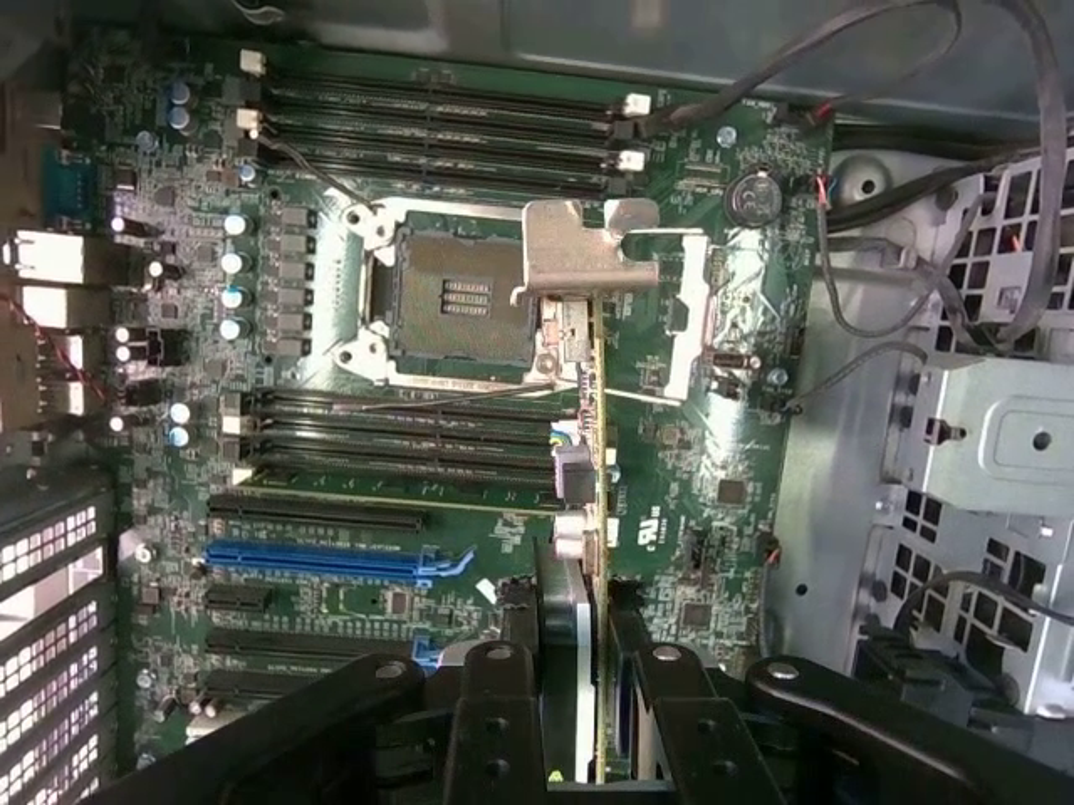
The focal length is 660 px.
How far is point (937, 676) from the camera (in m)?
0.224
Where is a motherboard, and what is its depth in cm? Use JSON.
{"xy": [448, 336], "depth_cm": 27.1}
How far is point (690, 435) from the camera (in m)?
0.285
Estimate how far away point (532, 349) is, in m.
0.272
